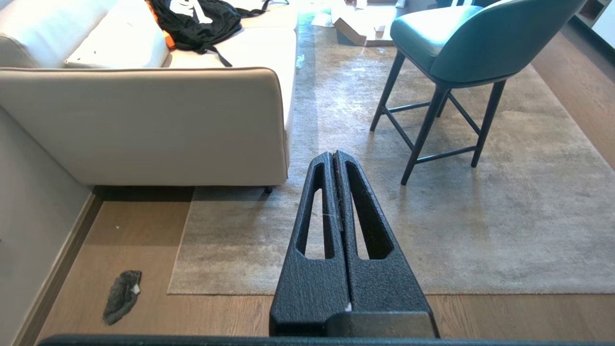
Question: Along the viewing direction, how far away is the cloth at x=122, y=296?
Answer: 111.3 cm

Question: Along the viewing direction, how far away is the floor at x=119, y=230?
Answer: 127.6 cm

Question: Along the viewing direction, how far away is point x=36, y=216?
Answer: 105.0 cm

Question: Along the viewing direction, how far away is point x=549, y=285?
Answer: 115.1 cm

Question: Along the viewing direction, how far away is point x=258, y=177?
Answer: 119.0 cm

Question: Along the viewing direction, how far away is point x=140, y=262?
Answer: 119.7 cm

